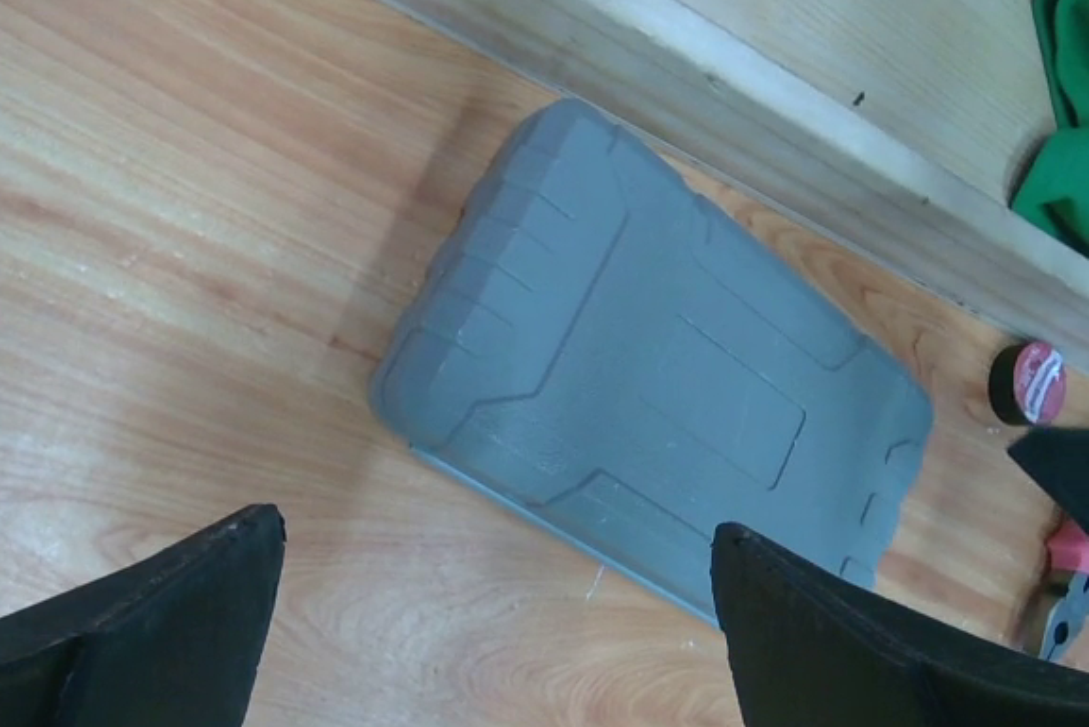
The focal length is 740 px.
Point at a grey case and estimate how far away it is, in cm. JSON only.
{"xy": [608, 359], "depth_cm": 22.6}
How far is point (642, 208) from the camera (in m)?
0.230
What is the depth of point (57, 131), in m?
0.210
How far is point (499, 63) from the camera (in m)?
0.262
